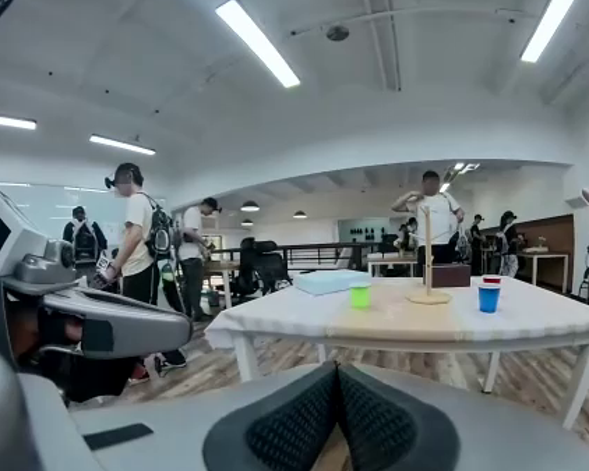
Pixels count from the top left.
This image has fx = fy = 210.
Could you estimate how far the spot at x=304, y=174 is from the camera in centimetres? Approximately 372 cm
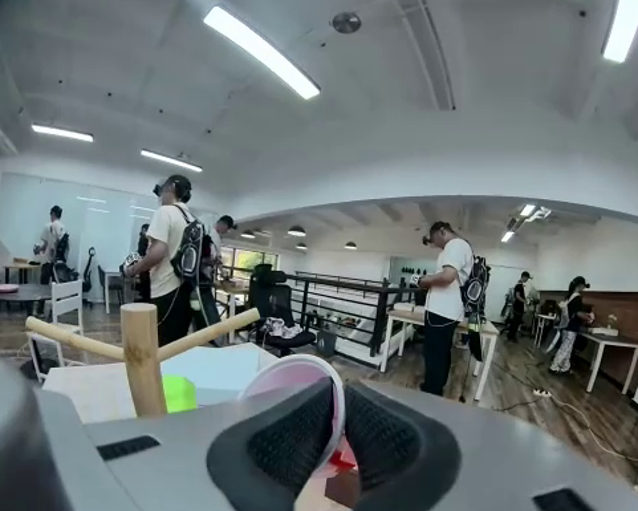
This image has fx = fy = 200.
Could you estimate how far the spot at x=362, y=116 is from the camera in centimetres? Approximately 294 cm
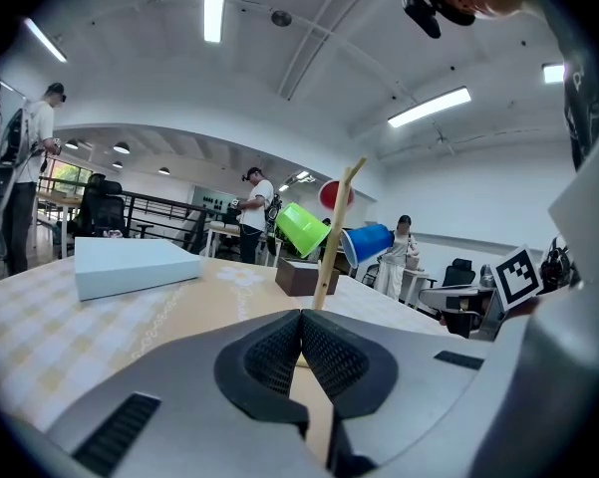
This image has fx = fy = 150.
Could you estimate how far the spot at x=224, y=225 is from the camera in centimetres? Approximately 264 cm
